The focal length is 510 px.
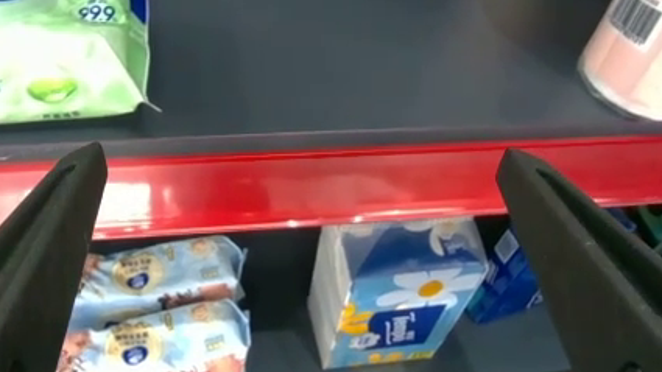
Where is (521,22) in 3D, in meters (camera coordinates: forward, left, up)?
(0.360, -0.126, 0.110)

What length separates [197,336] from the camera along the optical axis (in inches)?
20.08

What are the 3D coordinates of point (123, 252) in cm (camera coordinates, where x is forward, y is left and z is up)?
(56.9, 24.0, -7.8)

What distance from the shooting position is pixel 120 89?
22.0 cm

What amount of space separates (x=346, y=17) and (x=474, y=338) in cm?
48.8

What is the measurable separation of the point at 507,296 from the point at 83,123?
1.854 feet

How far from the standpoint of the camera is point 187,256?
574mm

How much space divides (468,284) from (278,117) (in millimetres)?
328

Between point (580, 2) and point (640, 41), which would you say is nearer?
point (640, 41)

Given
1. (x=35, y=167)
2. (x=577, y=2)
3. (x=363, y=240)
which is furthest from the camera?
(x=363, y=240)

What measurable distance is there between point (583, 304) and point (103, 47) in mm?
198

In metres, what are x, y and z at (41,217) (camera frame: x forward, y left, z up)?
(0.094, 0.057, -0.006)

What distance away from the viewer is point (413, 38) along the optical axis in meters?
0.331

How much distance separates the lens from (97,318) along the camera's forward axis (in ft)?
1.716

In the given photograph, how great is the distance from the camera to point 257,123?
0.846ft

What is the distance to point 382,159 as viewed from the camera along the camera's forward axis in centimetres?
26.5

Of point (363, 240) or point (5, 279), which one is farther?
point (363, 240)

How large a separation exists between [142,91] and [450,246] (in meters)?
0.357

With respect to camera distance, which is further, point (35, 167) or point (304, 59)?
point (304, 59)

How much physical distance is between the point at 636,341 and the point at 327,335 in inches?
20.35

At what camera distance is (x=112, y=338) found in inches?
19.44

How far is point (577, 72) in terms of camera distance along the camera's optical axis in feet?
1.081

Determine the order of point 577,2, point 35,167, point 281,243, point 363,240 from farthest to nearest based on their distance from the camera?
point 281,243 > point 363,240 > point 577,2 > point 35,167
